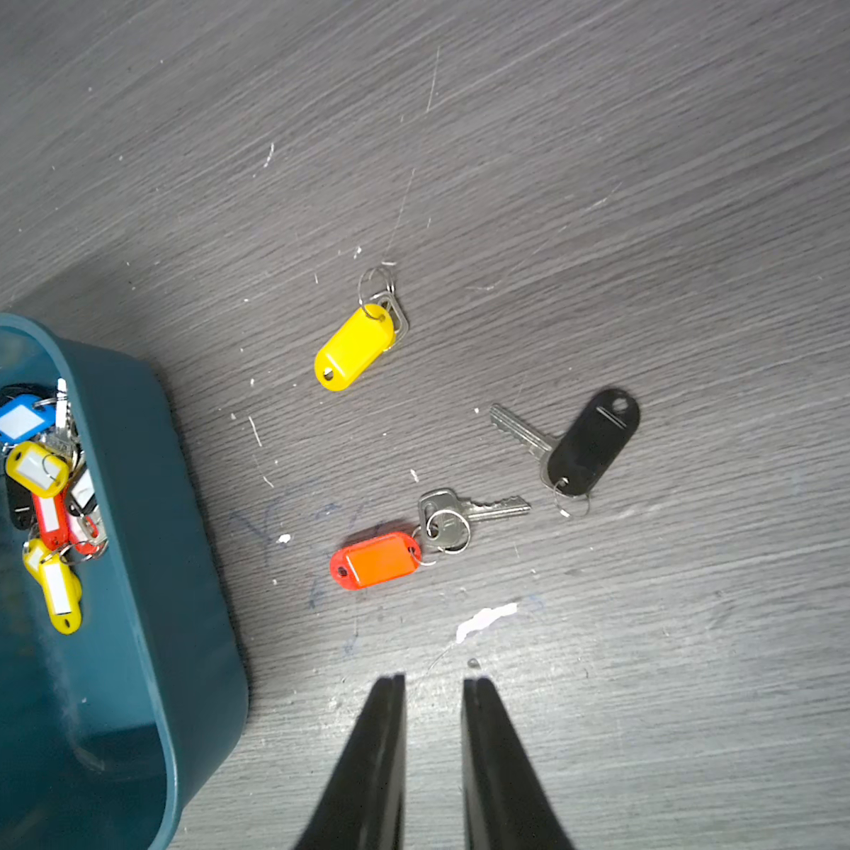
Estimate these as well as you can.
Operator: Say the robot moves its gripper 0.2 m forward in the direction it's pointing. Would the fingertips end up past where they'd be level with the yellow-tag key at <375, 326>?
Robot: yes
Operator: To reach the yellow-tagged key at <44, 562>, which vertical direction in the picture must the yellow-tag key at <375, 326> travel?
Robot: down
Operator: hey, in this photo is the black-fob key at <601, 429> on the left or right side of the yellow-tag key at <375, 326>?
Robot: right
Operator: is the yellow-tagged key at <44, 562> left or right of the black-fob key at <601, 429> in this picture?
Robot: left
